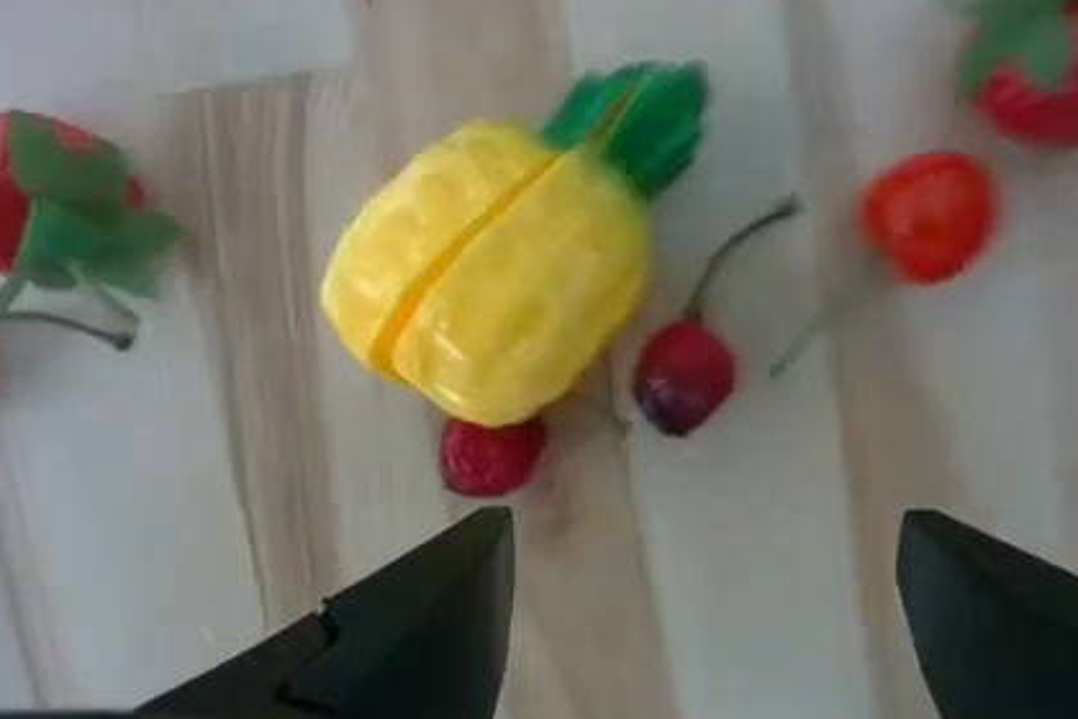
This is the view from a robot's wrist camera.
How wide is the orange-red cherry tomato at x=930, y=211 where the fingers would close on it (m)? 0.024m, roughly.
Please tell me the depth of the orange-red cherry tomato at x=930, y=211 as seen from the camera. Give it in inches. About 6.1in from the camera.
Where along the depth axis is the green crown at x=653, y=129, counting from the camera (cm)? About 14.7cm from the camera.
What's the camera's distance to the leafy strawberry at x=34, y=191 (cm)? About 14.3cm.
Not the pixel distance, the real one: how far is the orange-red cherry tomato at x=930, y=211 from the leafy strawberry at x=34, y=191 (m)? Straight line: 0.160m.
